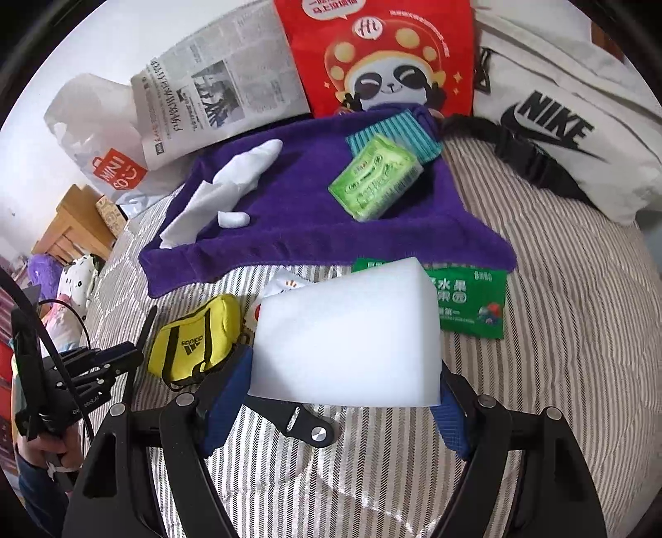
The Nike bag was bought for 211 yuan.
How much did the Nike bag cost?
The Nike bag cost 211 yuan.

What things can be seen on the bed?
There is a purple cloth, a white block, green packets, a small yellow pouch, a newspaper, a red bag with a panda on it, a white Nike bag and a white plastic bag, among other things.

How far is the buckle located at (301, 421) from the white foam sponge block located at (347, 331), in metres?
Best guess: 0.107 m.

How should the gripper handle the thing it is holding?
It should squeeze gently and evenly from both sides, since the block looks soft and could be dented.

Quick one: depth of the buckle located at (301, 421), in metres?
The camera is 0.158 m from the buckle located at (301, 421).

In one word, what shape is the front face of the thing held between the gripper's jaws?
Rectangular

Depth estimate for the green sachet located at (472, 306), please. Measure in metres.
0.166 m.

